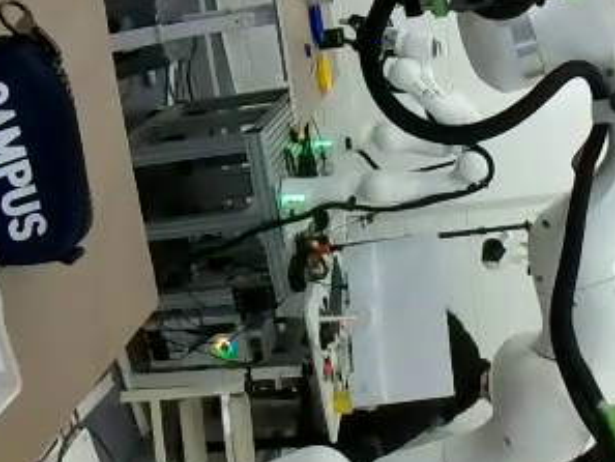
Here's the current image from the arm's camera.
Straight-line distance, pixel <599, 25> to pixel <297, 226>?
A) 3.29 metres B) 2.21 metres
B
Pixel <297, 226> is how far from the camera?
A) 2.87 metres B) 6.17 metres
A
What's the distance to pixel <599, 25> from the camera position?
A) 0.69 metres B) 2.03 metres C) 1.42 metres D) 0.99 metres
A
